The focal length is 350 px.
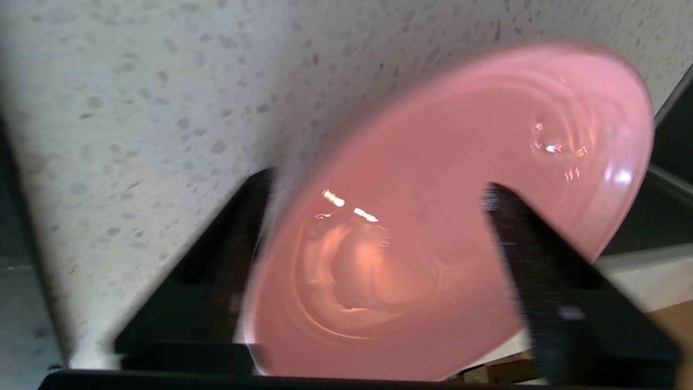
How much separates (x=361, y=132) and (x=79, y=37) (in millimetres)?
90

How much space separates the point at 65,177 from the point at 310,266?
0.093 metres

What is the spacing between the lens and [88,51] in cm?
9.4

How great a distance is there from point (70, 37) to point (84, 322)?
0.103m

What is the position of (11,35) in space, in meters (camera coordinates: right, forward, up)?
(-0.083, 0.086, 0.040)

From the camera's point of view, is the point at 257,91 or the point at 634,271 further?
the point at 634,271

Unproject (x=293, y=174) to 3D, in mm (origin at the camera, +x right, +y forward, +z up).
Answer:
(-21, 137, 10)

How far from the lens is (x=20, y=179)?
0.334ft

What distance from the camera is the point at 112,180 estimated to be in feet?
0.374

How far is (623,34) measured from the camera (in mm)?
172

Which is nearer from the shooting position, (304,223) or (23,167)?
(23,167)

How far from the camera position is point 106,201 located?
11.6 cm

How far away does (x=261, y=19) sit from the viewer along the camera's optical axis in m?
0.108

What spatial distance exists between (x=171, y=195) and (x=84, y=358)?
8.1 cm

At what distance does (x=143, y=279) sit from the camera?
136mm

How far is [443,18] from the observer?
0.130m

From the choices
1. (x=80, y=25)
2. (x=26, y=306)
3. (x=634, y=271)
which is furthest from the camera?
(x=634, y=271)

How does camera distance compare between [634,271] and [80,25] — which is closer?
[80,25]

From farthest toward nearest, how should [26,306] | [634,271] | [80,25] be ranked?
1. [634,271]
2. [26,306]
3. [80,25]

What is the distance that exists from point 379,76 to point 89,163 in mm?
101

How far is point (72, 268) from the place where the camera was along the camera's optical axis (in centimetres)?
12.2

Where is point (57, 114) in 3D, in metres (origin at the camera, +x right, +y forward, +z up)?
(-0.083, 0.098, 0.024)

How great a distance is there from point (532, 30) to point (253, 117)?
122mm
